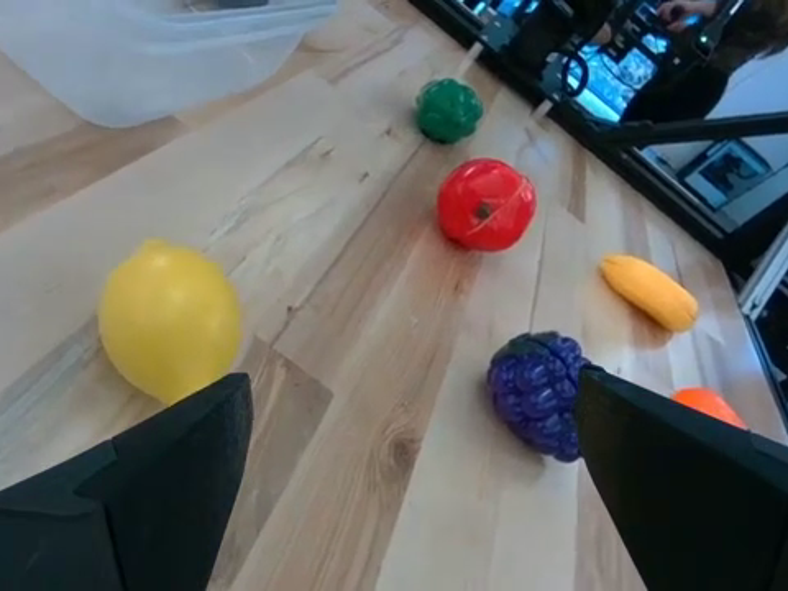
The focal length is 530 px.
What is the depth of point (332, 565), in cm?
17.5
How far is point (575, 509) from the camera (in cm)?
25.4
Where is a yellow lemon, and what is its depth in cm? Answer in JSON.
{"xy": [169, 314], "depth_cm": 15.4}
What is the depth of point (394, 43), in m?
0.516
